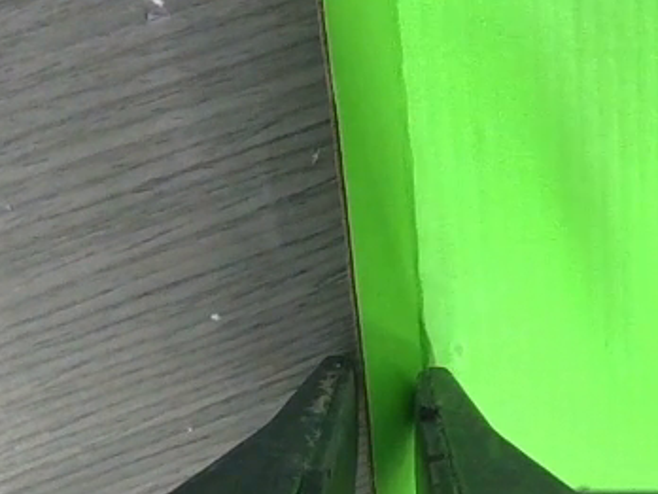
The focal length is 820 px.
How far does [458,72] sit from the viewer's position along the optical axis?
0.142 m

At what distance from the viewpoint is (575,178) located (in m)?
0.148

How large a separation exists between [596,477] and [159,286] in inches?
3.74

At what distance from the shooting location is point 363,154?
0.458ft

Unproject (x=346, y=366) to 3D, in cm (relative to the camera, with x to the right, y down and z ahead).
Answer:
(0.4, 2.1, 14.3)

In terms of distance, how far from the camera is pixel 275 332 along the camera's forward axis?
0.147 m

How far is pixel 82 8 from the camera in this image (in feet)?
0.434

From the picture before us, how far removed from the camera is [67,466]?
0.479 feet

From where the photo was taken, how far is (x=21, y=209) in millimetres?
137

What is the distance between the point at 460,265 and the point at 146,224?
2.18 inches

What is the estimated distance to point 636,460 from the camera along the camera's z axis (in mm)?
162

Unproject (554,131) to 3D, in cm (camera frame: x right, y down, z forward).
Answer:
(4.1, -2.1, 14.6)

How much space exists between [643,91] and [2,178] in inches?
4.40

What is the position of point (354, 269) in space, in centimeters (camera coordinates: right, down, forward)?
(0.5, 0.4, 14.3)

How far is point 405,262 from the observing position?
14.5 centimetres

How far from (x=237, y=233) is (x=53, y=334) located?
0.035 m

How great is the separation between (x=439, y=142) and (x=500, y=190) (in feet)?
0.047

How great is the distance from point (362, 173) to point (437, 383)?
38mm
